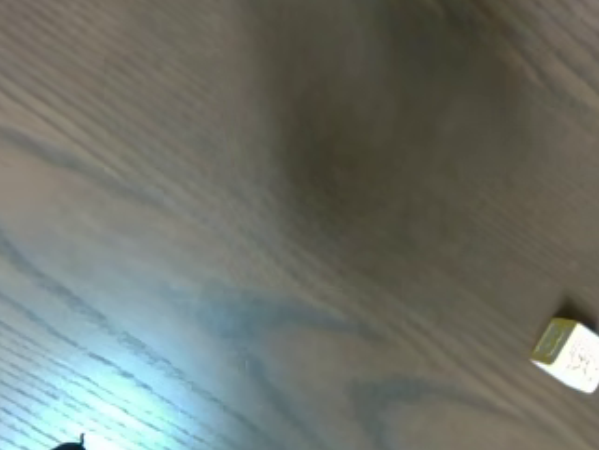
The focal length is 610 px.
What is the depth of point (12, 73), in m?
0.31
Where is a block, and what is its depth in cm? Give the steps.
Location: (572, 354)
Edge pixels: (558, 380), (589, 329)
Span in pixels = sqrt((589 - 558)^2 + (380 - 329)^2) = 60 px
True span ≈ 3.4 cm
Depth = focal length * true span / span in pixels = 610 * 3.4 / 60 = 34.6 cm
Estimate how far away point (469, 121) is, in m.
0.36
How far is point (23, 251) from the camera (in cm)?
31.4
